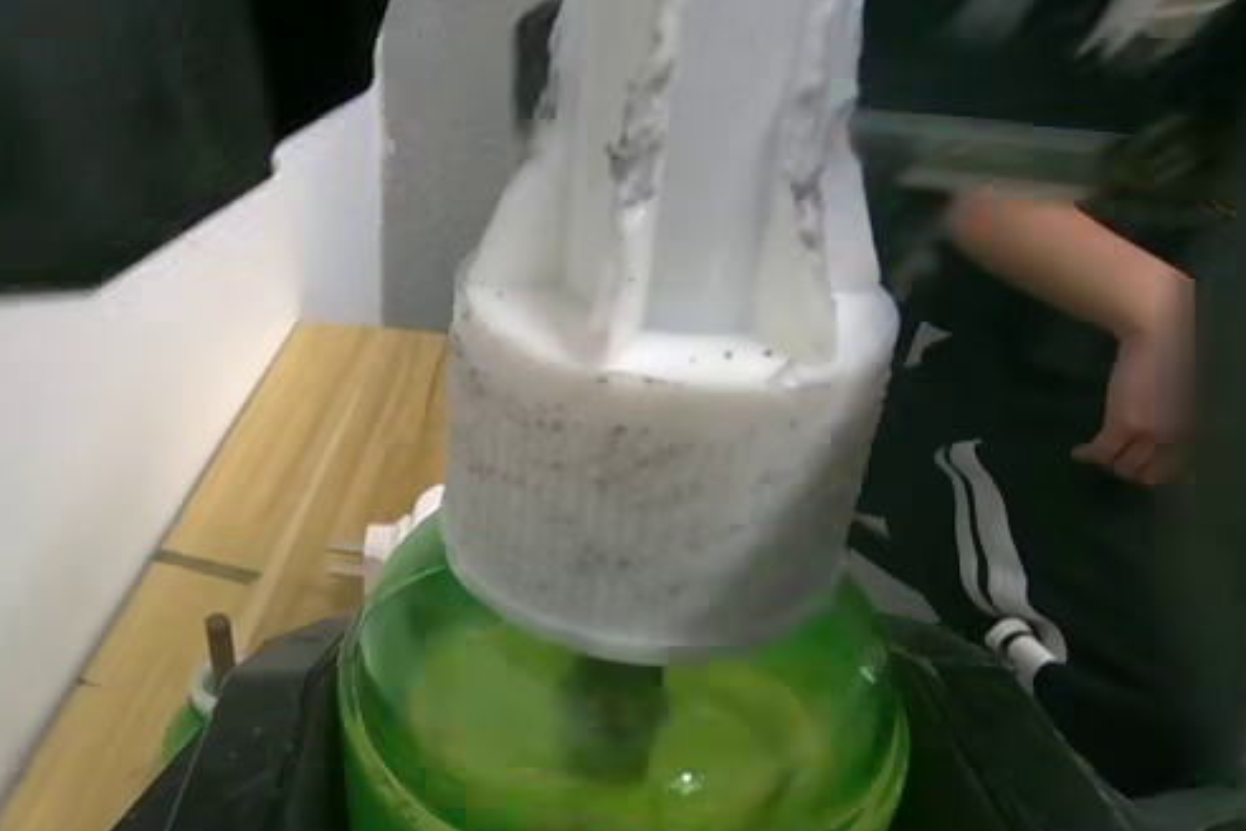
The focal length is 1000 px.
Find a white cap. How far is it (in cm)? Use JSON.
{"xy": [672, 338], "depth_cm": 5.2}
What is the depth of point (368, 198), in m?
0.695
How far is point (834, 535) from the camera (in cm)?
6.0
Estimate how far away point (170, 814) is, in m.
0.063
